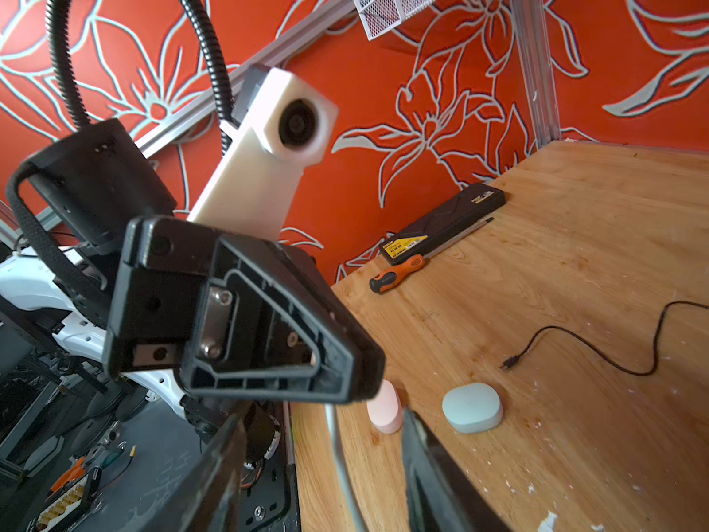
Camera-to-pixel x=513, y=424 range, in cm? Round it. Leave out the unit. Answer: 34
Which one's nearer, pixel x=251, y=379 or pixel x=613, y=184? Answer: pixel x=251, y=379
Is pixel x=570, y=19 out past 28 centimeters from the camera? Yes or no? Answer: Yes.
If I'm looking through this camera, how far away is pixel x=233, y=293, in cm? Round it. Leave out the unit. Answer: 12
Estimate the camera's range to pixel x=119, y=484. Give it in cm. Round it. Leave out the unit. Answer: 51
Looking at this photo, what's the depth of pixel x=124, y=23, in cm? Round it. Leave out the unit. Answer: 44
